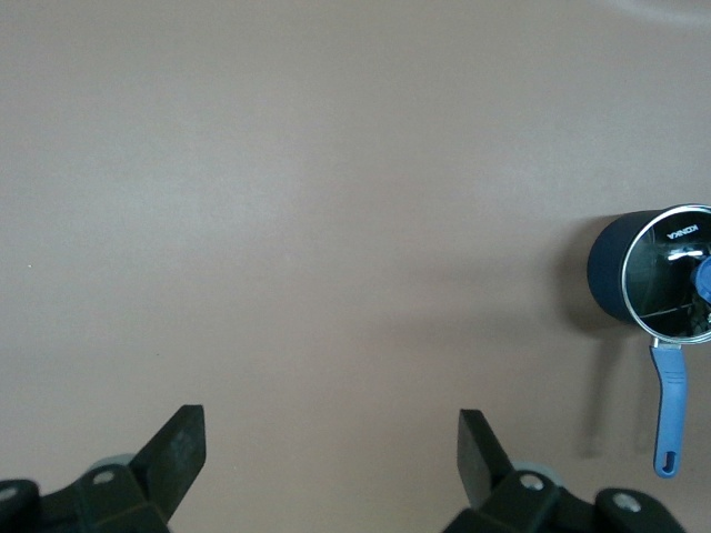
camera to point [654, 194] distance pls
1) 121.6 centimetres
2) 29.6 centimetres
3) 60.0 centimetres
3
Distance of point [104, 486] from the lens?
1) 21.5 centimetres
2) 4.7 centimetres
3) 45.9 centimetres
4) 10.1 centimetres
4
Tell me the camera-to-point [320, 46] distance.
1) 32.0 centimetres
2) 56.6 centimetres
2
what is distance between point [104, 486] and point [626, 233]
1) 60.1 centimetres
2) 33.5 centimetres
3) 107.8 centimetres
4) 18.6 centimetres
1
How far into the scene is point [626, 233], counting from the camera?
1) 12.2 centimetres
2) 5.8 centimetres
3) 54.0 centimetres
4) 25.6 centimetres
3
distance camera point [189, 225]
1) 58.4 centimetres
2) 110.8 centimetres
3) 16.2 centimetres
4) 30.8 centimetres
1
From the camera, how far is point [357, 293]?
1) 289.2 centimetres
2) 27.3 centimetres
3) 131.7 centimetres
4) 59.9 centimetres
4
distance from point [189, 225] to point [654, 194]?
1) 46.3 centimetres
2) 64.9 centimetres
2
